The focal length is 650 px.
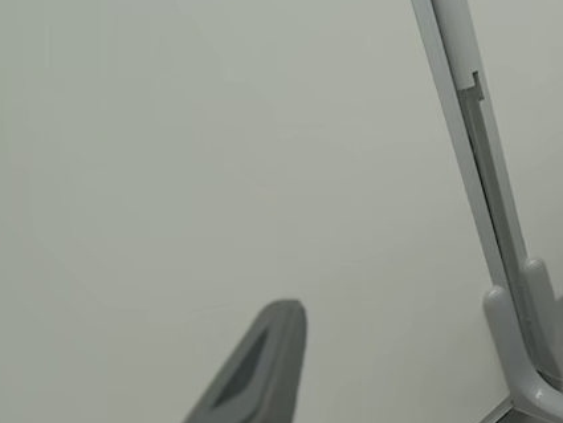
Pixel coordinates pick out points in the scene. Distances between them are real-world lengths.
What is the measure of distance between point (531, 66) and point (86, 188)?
52.5cm

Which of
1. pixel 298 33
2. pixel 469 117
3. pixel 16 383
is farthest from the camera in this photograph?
pixel 469 117

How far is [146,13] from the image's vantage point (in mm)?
588

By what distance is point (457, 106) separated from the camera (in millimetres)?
735

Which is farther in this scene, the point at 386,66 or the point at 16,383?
the point at 386,66

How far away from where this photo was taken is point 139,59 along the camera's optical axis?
1.933 feet

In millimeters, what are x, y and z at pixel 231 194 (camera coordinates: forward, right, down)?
(632, -43, -16)

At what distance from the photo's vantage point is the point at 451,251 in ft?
2.464

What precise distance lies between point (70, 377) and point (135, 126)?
8.55 inches

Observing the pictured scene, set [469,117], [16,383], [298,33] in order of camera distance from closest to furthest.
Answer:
[16,383] → [298,33] → [469,117]

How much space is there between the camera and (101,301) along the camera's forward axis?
59.3 cm

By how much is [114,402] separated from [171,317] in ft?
0.285

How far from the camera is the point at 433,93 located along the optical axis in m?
0.719

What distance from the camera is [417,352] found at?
744mm

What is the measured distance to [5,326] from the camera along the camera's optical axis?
22.21 inches

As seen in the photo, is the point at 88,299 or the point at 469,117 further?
the point at 469,117

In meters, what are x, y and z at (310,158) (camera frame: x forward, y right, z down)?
(0.662, 0.031, -0.053)

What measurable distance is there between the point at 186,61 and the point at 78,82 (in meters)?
0.088

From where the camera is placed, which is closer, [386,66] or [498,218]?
[386,66]

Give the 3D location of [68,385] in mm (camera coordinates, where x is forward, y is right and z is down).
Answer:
(587, -175, 147)

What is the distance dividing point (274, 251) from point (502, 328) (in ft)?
1.109

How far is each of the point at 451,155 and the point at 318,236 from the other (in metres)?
0.192

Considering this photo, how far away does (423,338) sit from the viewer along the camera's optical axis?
0.746m
